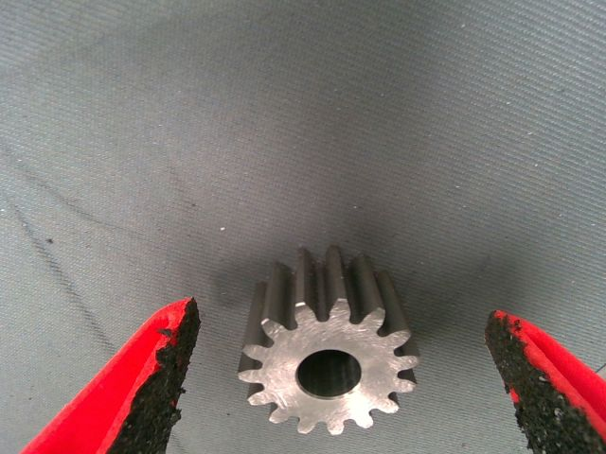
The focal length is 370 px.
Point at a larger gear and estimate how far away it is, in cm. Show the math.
Location: (316, 317)
Edges: (247, 329), (416, 354)
Size in the image = sqrt((416 - 247)**2 + (354 - 329)**2) = 171 px
Actual size ~ 4.0 cm
Depth = focal length * actual size / size in the image = 370 * 4.0 / 171 = 8.7 cm
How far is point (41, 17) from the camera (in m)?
0.076
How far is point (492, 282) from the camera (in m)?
0.106
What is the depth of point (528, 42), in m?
0.080
